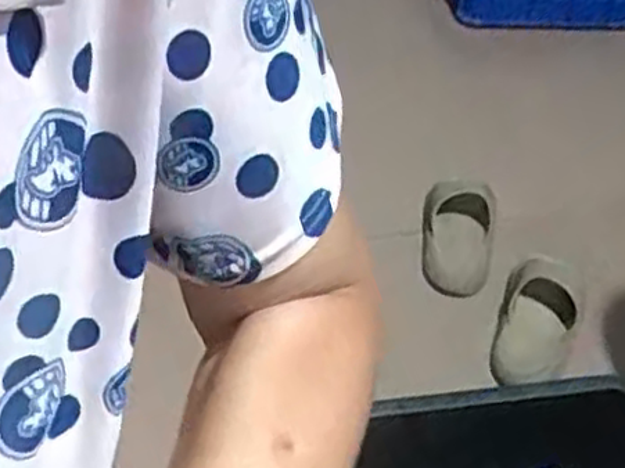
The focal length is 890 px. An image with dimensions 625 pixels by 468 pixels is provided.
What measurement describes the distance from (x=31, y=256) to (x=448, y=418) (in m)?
0.766

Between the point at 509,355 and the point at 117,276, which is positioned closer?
the point at 117,276

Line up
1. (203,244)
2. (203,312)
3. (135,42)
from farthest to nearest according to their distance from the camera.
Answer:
1. (203,312)
2. (203,244)
3. (135,42)

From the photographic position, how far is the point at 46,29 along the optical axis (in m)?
0.230

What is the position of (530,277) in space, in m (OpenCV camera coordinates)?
(0.328, 0.066, 1.346)

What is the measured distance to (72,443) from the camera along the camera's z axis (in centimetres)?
29.9

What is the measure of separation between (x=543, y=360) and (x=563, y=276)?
0.475 feet

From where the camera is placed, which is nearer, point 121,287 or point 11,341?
point 11,341

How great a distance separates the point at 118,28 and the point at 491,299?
3.854ft

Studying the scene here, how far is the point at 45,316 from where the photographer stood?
0.851 ft

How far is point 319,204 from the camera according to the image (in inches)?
12.45

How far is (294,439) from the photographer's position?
0.297 meters

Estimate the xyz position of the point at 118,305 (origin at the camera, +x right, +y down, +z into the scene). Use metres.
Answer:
(-0.062, 0.023, 0.286)

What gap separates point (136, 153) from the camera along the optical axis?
261 millimetres

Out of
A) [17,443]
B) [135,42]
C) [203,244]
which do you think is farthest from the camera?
[203,244]

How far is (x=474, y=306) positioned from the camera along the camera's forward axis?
1.367 metres

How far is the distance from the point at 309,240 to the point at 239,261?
0.026 metres

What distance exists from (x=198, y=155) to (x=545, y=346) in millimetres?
1078

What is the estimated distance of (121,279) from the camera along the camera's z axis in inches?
11.06

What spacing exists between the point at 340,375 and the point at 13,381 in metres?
0.118

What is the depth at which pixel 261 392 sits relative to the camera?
11.92 inches

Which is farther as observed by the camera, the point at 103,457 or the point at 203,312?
the point at 203,312

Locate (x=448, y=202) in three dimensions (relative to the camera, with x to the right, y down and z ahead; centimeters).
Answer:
(23.3, -5.4, 153.2)
